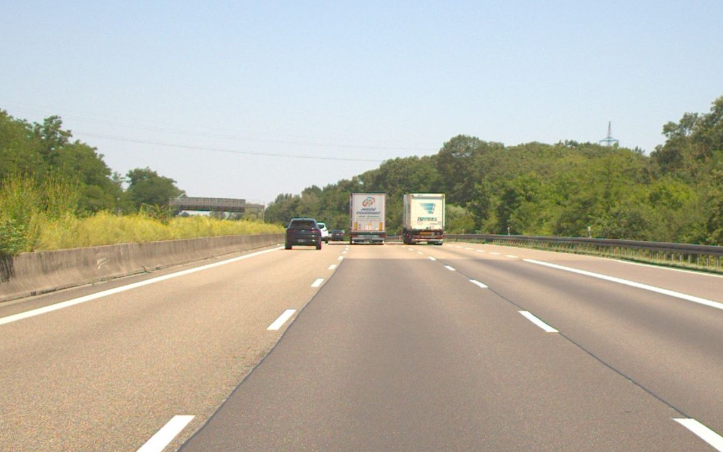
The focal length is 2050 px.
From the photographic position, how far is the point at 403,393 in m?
17.6

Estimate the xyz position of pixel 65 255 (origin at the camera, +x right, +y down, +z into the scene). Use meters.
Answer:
(-6.08, 0.61, 42.22)

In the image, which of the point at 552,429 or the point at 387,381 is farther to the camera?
the point at 387,381

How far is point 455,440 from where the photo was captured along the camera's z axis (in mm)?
13877

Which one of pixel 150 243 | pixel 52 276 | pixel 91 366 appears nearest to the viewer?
pixel 91 366

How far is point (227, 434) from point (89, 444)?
1.07m

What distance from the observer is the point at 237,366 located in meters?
20.6

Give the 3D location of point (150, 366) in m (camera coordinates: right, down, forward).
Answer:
(-2.11, 1.39, 20.57)

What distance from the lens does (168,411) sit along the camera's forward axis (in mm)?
15799

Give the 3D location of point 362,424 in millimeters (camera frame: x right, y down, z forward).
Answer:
(8, 1439, 14916)

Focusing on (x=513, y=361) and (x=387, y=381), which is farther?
(x=513, y=361)

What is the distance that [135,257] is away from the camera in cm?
5317

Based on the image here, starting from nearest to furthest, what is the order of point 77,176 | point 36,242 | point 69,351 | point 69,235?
point 69,351
point 36,242
point 69,235
point 77,176

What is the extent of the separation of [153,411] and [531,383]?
172 inches

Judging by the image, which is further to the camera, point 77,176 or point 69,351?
point 77,176

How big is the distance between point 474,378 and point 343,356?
310 cm

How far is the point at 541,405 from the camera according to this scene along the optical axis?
16813mm

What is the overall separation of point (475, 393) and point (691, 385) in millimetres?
2252

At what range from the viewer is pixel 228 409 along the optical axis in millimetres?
15871

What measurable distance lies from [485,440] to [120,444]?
2.45 meters

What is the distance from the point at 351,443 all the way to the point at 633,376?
6366mm

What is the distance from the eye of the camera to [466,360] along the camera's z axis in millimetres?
21541

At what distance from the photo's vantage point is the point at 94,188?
161 ft
